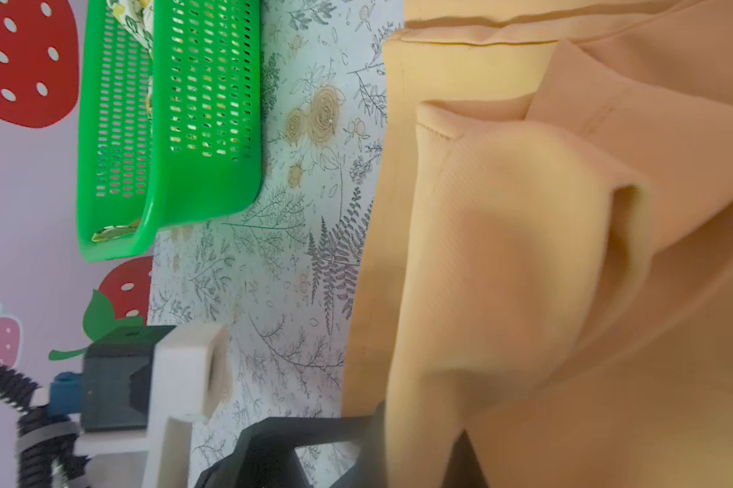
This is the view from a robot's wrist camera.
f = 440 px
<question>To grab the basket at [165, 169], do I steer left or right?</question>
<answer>Going by the photo, left.</answer>
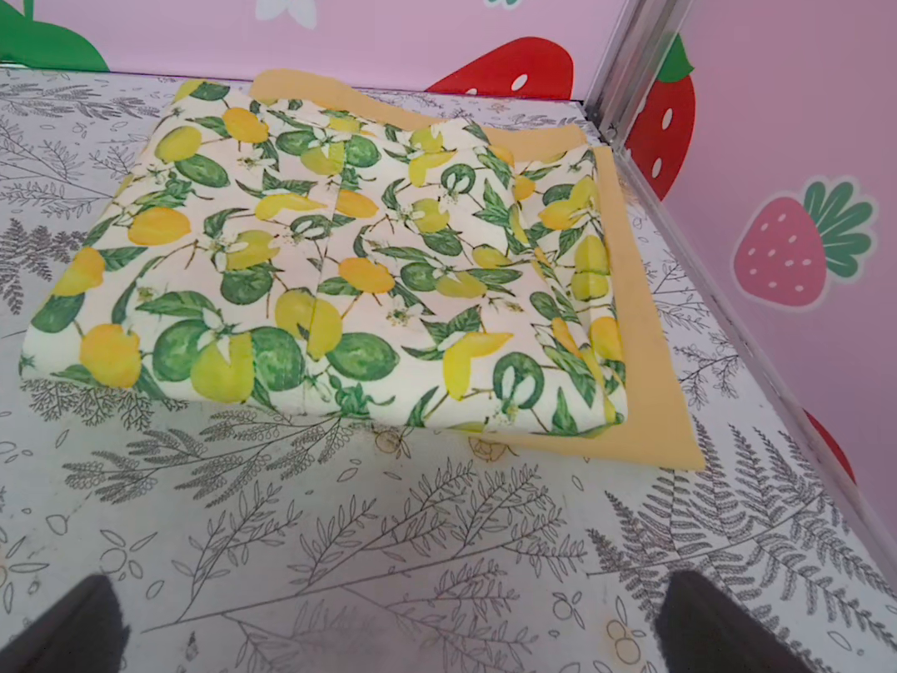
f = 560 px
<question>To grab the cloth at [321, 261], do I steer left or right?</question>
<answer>Going by the photo, left.</answer>
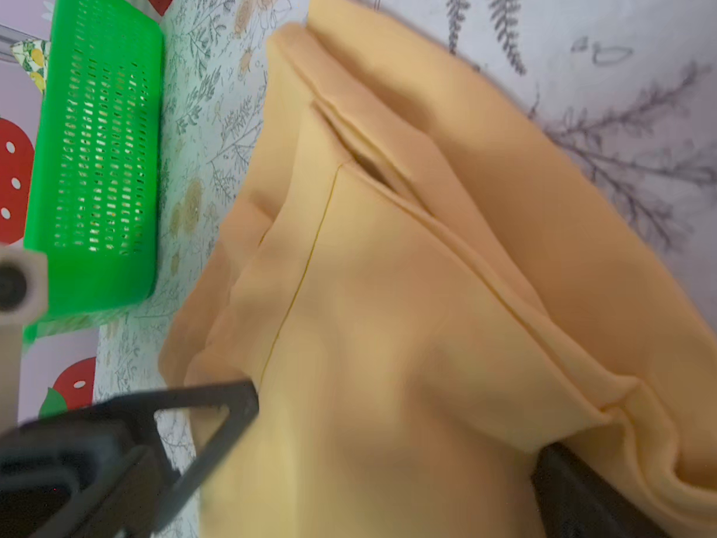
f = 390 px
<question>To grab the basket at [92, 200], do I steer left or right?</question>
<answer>Going by the photo, left.</answer>
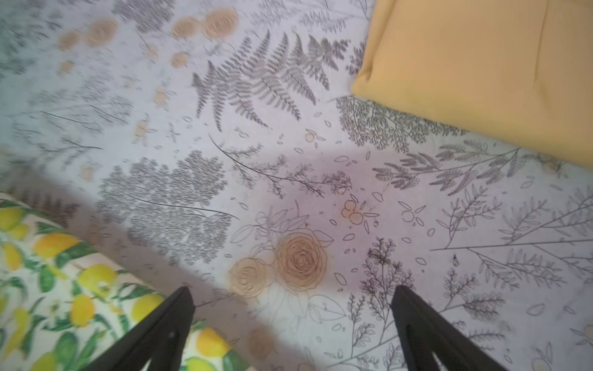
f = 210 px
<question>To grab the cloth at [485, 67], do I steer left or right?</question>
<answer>Going by the photo, right.</answer>
